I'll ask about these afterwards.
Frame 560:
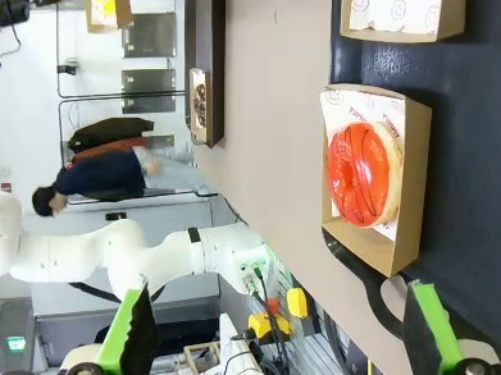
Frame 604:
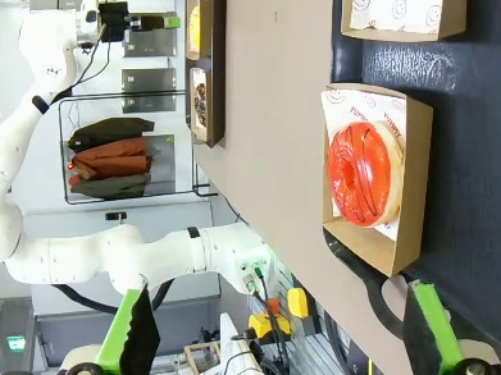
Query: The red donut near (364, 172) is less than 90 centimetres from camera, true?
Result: Yep
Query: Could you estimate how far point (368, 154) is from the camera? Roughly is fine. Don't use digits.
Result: Thirty-seven centimetres
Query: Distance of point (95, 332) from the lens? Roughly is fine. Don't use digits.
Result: Four hundred fifty-four centimetres
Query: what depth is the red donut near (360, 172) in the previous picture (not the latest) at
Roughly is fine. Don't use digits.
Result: Thirty-eight centimetres
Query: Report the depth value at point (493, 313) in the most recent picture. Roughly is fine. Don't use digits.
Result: Twenty-nine centimetres
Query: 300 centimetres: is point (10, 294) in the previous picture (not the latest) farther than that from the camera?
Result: Yep
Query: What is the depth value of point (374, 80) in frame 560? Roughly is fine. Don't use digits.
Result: Forty centimetres
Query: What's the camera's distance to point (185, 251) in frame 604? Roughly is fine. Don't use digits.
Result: One hundred nine centimetres
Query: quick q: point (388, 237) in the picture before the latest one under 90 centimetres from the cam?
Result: Yep
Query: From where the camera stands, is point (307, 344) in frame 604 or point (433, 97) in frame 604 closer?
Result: Point (433, 97) in frame 604
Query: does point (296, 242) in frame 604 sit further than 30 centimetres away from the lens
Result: Yep
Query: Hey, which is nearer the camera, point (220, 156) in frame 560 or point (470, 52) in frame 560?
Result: Point (470, 52) in frame 560
